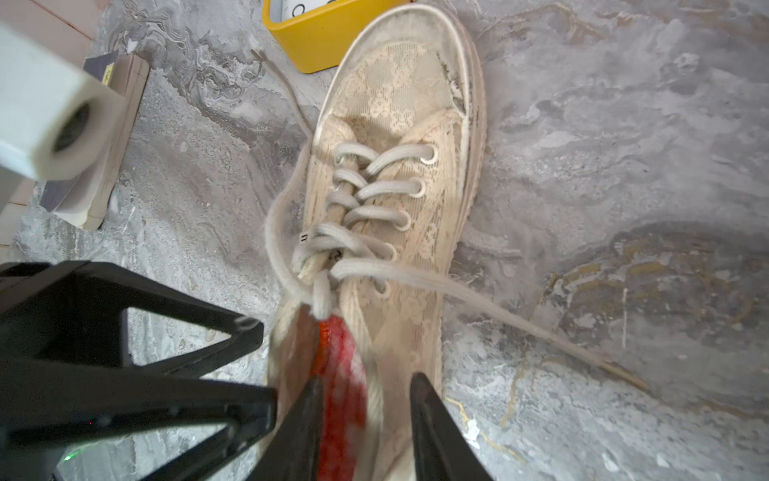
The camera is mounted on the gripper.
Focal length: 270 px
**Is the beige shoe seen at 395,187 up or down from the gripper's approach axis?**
Up

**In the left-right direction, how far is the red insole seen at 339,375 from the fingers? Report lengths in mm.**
Left 12 mm

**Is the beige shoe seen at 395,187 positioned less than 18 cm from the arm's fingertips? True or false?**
True

